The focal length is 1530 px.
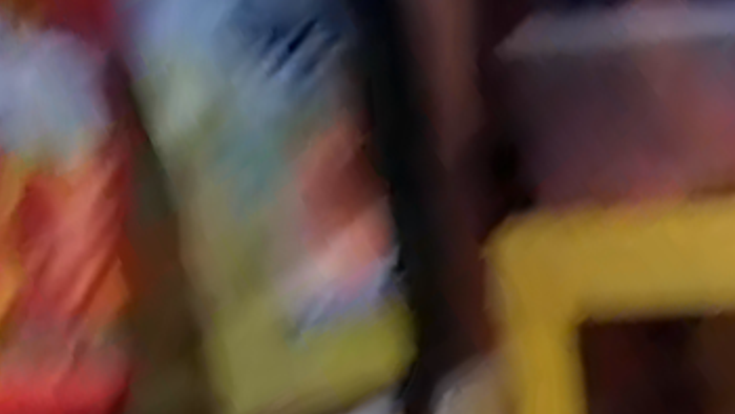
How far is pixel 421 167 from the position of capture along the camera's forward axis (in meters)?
0.89

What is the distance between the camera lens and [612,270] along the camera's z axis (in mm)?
900

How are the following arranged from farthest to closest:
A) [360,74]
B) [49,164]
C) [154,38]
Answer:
[360,74], [154,38], [49,164]

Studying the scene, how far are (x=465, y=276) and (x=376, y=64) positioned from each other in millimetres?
134

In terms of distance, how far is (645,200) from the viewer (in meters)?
0.89

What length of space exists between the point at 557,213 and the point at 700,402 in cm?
43.5

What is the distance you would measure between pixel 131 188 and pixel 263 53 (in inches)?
4.67

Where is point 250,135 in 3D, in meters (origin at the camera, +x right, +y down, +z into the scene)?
(-0.063, -0.038, 0.820)

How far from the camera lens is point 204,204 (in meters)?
0.79

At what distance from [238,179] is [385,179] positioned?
93 mm

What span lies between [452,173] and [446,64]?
6.8cm

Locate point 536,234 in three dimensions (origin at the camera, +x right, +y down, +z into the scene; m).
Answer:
(0.097, 0.016, 0.894)

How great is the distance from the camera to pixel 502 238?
2.960ft

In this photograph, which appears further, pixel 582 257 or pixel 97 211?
pixel 582 257

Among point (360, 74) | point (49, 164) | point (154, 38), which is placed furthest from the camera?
point (360, 74)

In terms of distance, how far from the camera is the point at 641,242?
0.89 m

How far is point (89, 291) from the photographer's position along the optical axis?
734 mm

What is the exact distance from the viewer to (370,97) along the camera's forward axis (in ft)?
2.85

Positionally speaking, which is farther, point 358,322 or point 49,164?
point 358,322

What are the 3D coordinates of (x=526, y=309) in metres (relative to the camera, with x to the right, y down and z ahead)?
(0.092, 0.059, 0.899)

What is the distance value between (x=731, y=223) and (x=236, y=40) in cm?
30.0

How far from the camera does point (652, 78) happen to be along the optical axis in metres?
0.89

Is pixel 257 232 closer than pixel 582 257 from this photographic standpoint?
Yes
